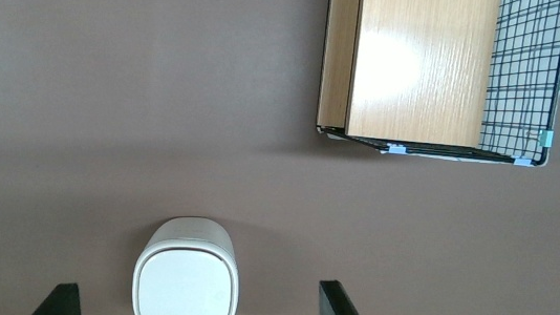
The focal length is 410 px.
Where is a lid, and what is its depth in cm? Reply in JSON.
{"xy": [184, 291], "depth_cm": 50.5}
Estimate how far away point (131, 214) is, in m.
0.632
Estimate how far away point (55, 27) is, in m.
0.602
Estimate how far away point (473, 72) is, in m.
0.462
